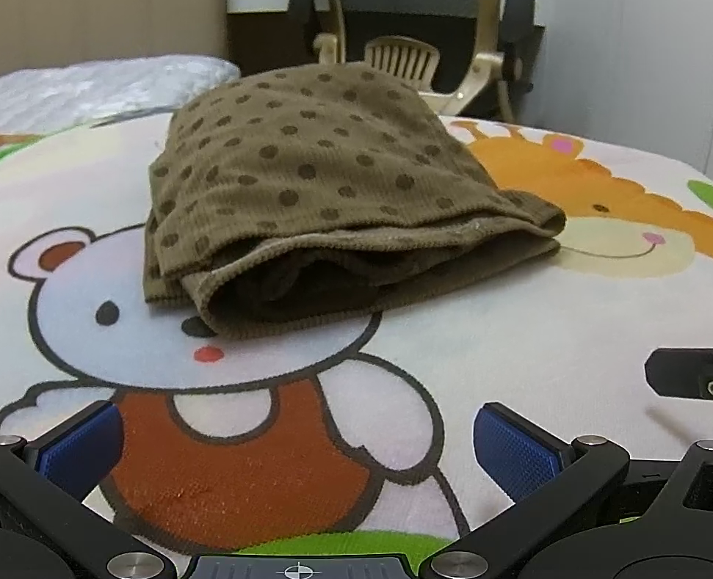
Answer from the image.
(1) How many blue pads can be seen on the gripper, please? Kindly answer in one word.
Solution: Two
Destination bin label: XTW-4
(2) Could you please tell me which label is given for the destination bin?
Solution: XTW-4
(3) How far from the brown polka-dot corduroy garment near (333, 201) is the cartoon play mat near (266, 450)? Measure in cm.
Solution: 13.3 cm
(4) Could you estimate how far the cartoon play mat near (266, 450) is from the camera? Measure in cm.
Solution: 17.9 cm
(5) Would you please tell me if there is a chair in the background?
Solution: Yes, part of a chair is visible in the background.
(6) The brown polka-dot corduroy garment near (333, 201) is how far from the camera? Measure in cm.
Solution: 26.7 cm
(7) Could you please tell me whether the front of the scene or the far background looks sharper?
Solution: The front of the scene
(8) Compute the depth of the spot at (667, 410) in camera coordinates. Measure in cm.
Solution: 20.1 cm
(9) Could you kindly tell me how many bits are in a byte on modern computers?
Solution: Eight bits
